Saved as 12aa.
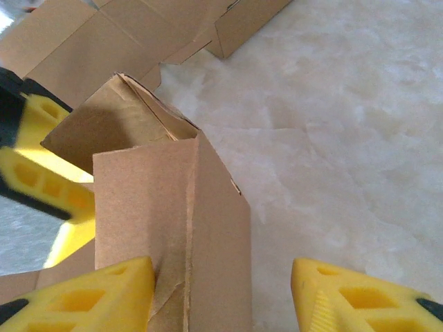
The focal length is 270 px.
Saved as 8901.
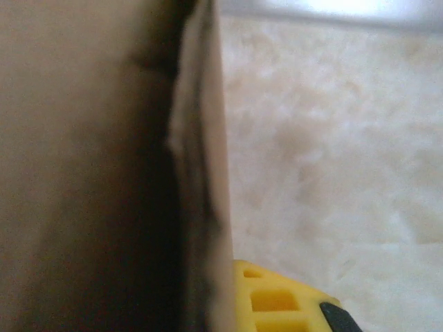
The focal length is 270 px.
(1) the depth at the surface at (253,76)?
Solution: 33.5 centimeters
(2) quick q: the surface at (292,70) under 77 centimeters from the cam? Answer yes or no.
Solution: yes
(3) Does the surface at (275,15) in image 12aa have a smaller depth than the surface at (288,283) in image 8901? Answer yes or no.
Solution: no
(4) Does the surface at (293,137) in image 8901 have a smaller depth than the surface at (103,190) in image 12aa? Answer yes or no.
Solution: no
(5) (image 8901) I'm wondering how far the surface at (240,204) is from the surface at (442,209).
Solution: 15.4 centimeters
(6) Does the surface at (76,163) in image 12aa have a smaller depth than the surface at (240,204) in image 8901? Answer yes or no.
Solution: yes
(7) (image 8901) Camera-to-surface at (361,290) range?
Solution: 18.3 centimeters
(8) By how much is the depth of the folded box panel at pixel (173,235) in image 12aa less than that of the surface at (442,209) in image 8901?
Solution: 10.9 centimeters
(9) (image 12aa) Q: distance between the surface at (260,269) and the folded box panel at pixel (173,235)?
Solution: 15.1 centimeters
